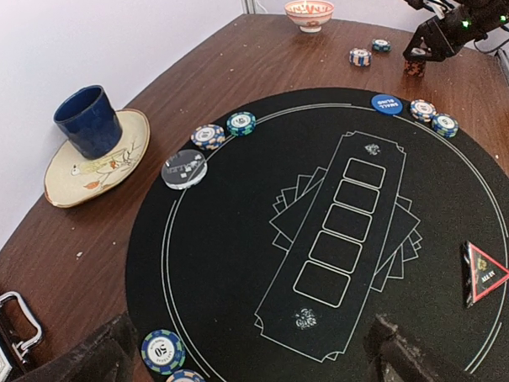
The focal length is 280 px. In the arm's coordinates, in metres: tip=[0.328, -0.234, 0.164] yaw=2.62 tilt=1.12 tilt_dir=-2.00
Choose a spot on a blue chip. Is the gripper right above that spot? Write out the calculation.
Blue chip: pixel (388, 104)
Where the gripper would land: (283, 363)
Offset right in the picture ≈ 0.182 m
Offset up in the picture ≈ 0.314 m
Picture right, in the arm's axes = (cos(yaw), sin(yaw)) = (cos(2.62), sin(2.62)) = (-0.867, 0.498)
Picture up, in the arm's axes = (-sin(yaw), cos(yaw)) = (-0.498, -0.867)
Move = offset right × picture right + offset up × picture up = 0.182 × (-0.867, 0.498) + 0.314 × (-0.498, -0.867) = (-0.314, -0.182) m
Target = tip + move = (0.328, -0.234) + (-0.314, -0.182) = (0.014, -0.416) m
Length of the move = √((-0.314)² + (-0.182)²) = 0.363 m
Lined up (within 0.02 m)? 0.363 ≥ 0.02, so no
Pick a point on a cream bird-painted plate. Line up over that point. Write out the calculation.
Cream bird-painted plate: pixel (76, 179)
Where the gripper would land: (283, 363)
Offset right in the picture ≈ -0.297 m
Offset up in the picture ≈ 0.235 m
Picture right, in the arm's axes = (cos(yaw), sin(yaw)) = (cos(2.62), sin(2.62)) = (-0.867, 0.498)
Picture up, in the arm's axes = (-sin(yaw), cos(yaw)) = (-0.498, -0.867)
Move = offset right × picture right + offset up × picture up = -0.297 × (-0.867, 0.498) + 0.235 × (-0.498, -0.867) = (0.140, -0.352) m
Target = tip + move = (0.328, -0.234) + (0.140, -0.352) = (0.468, -0.586) m
Length of the move = √(0.140² + (-0.352)²) = 0.379 m
Lined up already (within 0.02 m)? 0.379 ≥ 0.02, so no
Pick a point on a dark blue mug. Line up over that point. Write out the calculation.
Dark blue mug: pixel (85, 117)
Where the gripper would land: (283, 363)
Offset right in the picture ≈ -0.240 m
Offset up in the picture ≈ 0.273 m
Picture right, in the arm's axes = (cos(yaw), sin(yaw)) = (cos(2.62), sin(2.62)) = (-0.867, 0.498)
Picture up, in the arm's axes = (-sin(yaw), cos(yaw)) = (-0.498, -0.867)
Move = offset right × picture right + offset up × picture up = -0.240 × (-0.867, 0.498) + 0.273 × (-0.498, -0.867) = (0.072, -0.356) m
Target = tip + move = (0.328, -0.234) + (0.072, -0.356) = (0.400, -0.590) m
Length of the move = √(0.072² + (-0.356)²) = 0.363 m
Lined up already (within 0.02 m)? 0.363 ≥ 0.02, so no
